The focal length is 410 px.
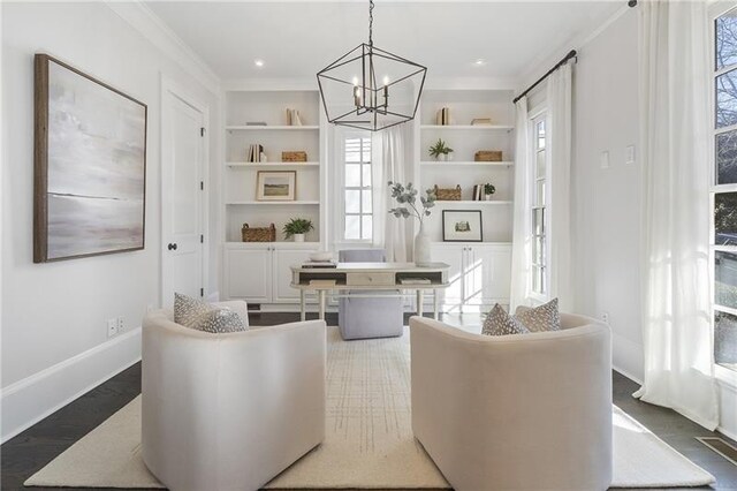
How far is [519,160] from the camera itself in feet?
15.4

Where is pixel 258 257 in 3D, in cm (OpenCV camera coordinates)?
(-135, 15, 498)

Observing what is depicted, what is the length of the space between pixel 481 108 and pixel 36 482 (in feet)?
17.7

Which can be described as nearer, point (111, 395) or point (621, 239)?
point (111, 395)

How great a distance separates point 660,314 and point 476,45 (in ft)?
9.56

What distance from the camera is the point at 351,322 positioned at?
3746 mm

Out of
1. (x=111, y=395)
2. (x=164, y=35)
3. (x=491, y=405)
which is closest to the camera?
(x=491, y=405)

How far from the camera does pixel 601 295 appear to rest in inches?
130

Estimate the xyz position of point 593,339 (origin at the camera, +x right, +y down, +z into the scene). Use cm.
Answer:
(83, 34, 149)

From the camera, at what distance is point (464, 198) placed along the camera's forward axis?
5.26 metres

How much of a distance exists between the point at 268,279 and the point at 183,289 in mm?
1104

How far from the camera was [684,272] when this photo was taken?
230cm

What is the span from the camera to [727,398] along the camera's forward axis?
2.13 m

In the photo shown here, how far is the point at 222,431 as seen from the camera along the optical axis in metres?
1.48

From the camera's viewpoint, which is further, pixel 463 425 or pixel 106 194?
pixel 106 194

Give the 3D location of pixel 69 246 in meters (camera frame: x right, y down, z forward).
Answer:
(-1.79, 0.00, 2.43)

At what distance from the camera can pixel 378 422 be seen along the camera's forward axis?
2.21 meters

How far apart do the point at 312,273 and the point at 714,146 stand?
8.76 ft

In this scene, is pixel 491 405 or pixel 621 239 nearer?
pixel 491 405

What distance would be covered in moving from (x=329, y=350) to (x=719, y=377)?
2.57 meters

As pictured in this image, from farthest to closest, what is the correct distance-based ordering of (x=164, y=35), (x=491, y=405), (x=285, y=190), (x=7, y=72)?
(x=285, y=190)
(x=164, y=35)
(x=7, y=72)
(x=491, y=405)

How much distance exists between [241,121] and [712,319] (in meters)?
5.15

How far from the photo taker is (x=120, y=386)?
2727mm
